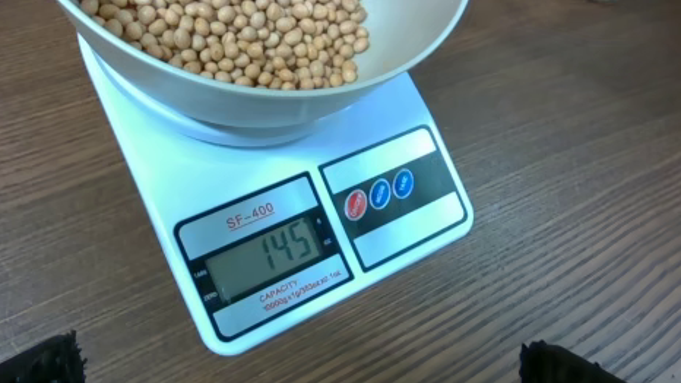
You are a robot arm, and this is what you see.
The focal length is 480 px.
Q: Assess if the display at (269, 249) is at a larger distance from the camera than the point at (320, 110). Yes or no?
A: Yes.
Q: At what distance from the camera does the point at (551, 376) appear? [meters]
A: 0.093 m or so.
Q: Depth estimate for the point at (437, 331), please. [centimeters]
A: It's about 24.7 cm away.
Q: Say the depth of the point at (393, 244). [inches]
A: Estimated at 9.3 in.
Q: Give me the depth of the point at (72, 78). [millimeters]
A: It's about 228 mm away.
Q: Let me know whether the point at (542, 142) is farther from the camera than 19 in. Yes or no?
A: No.
